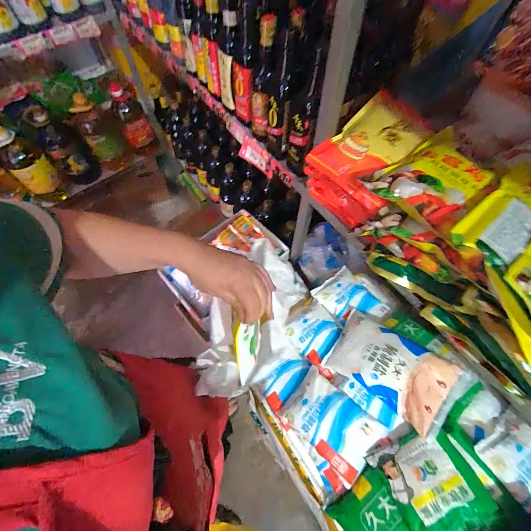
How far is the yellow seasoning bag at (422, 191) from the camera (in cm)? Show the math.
Endpoints: (365, 182), (449, 239)
True size: about 15.5 cm
Size in pixels = sqrt((449 - 365)^2 + (239 - 182)^2) = 102 px
Focal length: about 280 px
Depth = focal length * true size / size in pixels = 280 * 15.5 / 102 = 42.5 cm
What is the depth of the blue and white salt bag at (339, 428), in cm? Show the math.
Endpoints: (289, 398), (366, 463)
True size: about 18.6 cm
Size in pixels = sqrt((366 - 289)^2 + (463 - 398)^2) = 101 px
Depth = focal length * true size / size in pixels = 280 * 18.6 / 101 = 51.6 cm
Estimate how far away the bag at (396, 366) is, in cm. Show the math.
Endpoints: (334, 346), (450, 409)
True size: about 25.2 cm
Size in pixels = sqrt((450 - 334)^2 + (409 - 346)^2) = 132 px
Depth = focal length * true size / size in pixels = 280 * 25.2 / 132 = 53.5 cm
